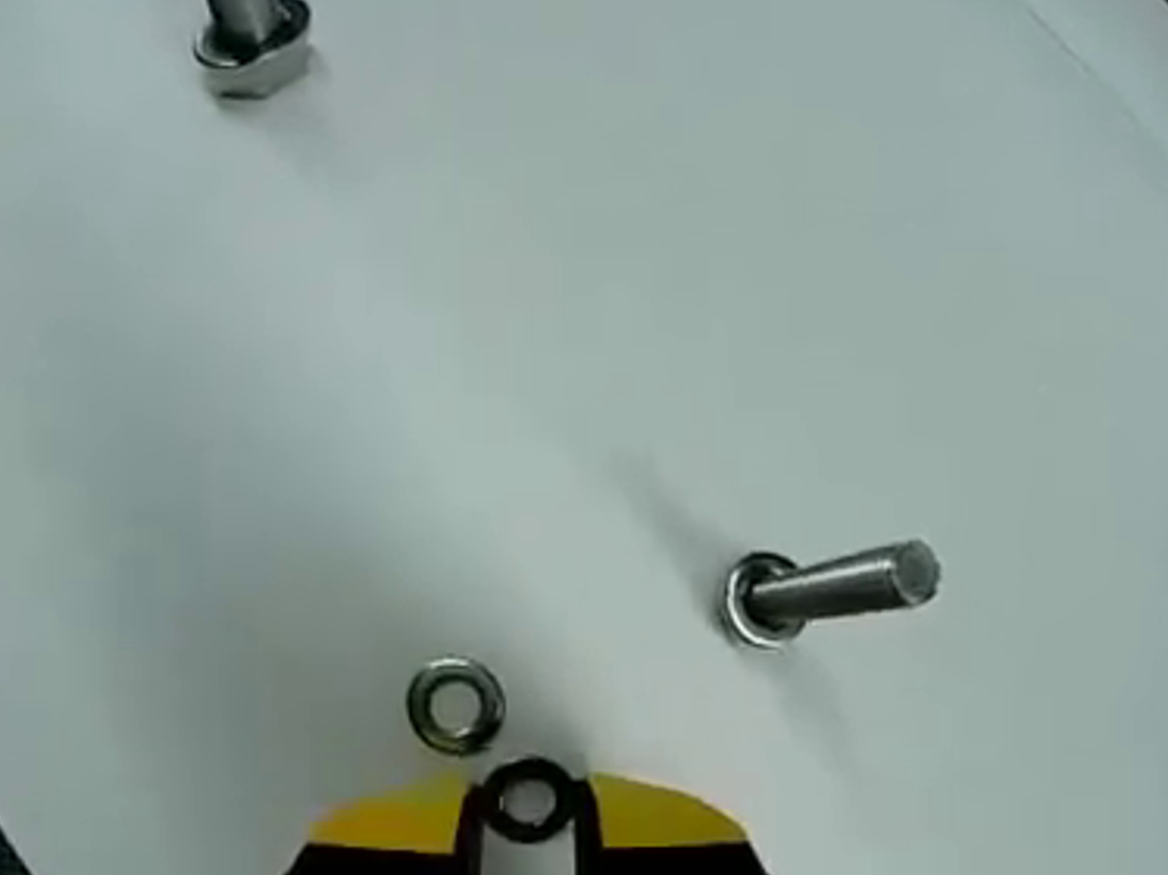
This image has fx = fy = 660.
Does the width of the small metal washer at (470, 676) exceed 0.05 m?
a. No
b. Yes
a.
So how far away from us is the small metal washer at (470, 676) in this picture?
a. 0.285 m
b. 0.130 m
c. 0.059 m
b.
